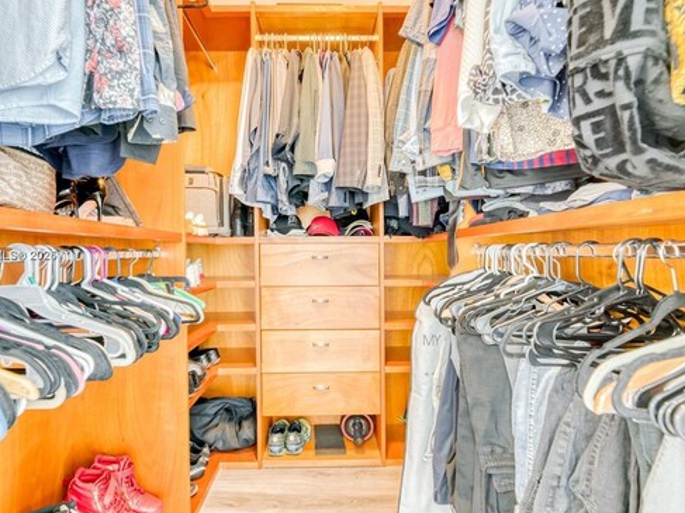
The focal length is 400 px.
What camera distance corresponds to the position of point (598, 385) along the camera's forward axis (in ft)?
1.63

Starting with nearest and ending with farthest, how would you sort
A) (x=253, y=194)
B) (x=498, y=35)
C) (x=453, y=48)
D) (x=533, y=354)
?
(x=533, y=354) → (x=498, y=35) → (x=453, y=48) → (x=253, y=194)

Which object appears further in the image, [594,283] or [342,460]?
[342,460]

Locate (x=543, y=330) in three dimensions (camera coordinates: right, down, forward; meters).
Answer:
(0.32, 0.12, 0.65)

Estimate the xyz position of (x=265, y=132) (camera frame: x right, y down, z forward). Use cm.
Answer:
(-35, -55, 178)

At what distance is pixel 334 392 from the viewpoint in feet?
6.34

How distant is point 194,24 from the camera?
190 centimetres

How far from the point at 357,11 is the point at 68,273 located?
5.39ft

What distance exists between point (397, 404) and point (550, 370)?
1.66 metres

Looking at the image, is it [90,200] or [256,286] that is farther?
[256,286]

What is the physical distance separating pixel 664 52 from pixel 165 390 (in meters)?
1.55

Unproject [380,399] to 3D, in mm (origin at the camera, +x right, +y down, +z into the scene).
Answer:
(179, 689, 1942)

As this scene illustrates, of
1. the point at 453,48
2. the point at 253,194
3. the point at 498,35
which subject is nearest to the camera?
the point at 498,35

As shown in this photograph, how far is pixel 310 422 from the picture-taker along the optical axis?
2.18 metres

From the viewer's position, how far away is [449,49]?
3.74 feet

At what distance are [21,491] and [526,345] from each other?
53.8 inches

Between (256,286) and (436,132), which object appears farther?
(256,286)

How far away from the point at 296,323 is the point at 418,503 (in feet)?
2.98

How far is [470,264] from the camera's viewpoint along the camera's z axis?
1482 mm

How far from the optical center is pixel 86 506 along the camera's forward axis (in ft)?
3.87

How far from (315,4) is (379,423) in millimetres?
2009

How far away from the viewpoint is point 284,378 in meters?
1.92

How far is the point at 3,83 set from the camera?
2.02ft
